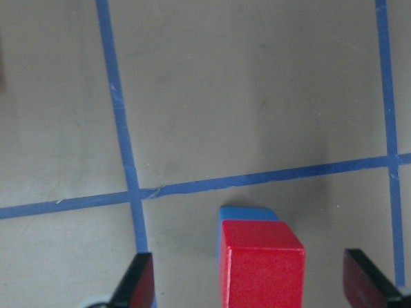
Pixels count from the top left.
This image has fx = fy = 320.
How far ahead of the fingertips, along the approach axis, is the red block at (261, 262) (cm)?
3.4 centimetres
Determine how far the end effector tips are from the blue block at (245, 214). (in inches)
4.4 inches
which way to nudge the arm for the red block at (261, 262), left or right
right
